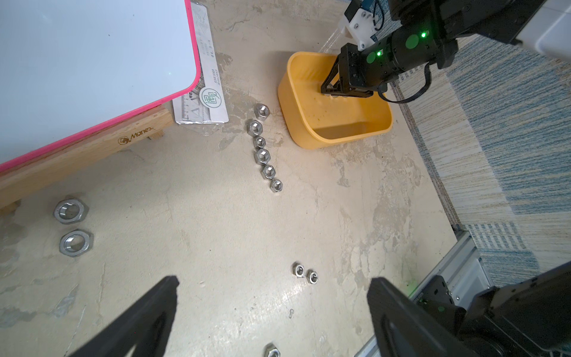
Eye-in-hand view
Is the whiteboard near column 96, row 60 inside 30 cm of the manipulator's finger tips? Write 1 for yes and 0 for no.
1

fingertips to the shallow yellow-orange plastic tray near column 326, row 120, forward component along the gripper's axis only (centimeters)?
35.6 cm

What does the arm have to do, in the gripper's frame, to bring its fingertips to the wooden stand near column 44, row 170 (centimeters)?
left 20.2 cm, up 1.3 cm, forward 9.3 cm

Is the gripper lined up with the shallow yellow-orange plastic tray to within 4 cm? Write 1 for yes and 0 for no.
0

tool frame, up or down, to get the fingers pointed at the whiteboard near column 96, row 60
up

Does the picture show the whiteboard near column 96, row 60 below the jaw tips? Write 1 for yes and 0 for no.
0

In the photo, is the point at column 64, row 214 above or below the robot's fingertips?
above

